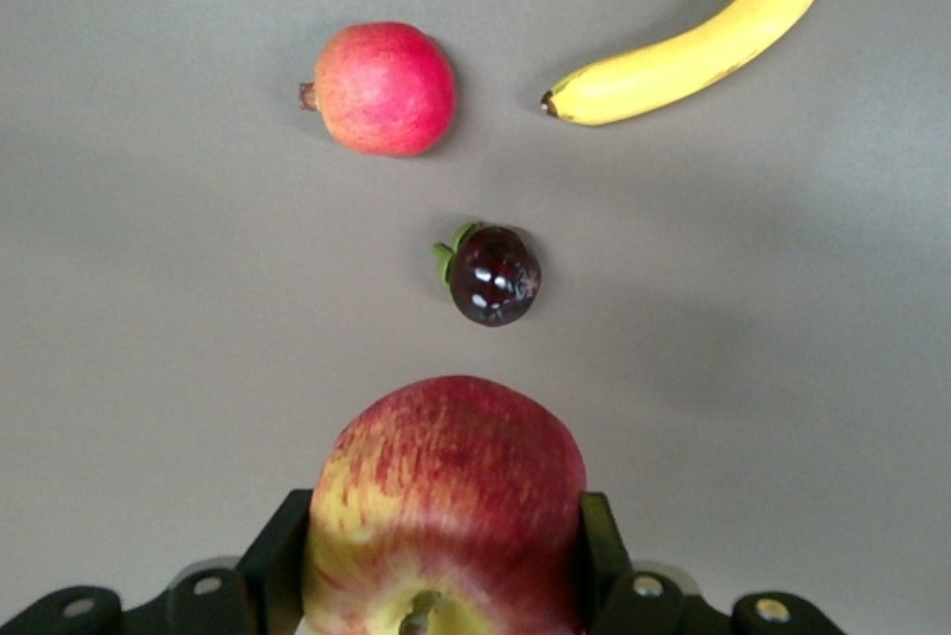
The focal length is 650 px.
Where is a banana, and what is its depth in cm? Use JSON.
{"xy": [716, 36], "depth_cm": 35.3}
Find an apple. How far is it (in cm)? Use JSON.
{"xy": [445, 533], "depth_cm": 12.3}
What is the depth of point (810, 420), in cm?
46.1
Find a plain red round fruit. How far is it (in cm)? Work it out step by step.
Pixel: (384, 90)
Opposite edges: (321, 52), (448, 128)
Span in the image = √((448 - 321)² + (128 - 52)²) = 148 px
Physical span ≈ 8.0 cm
Distance = focal length · physical span / span in the image = 650 · 8.0 / 148 = 35.1 cm
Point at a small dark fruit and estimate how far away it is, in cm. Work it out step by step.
Pixel: (497, 275)
Opposite edges: (468, 227), (515, 320)
Span in the image = √((515 - 468)² + (320 - 227)²) = 104 px
Physical span ≈ 6.4 cm
Distance = focal length · physical span / span in the image = 650 · 6.4 / 104 = 40.0 cm
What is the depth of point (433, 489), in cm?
12.7
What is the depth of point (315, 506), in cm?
13.6
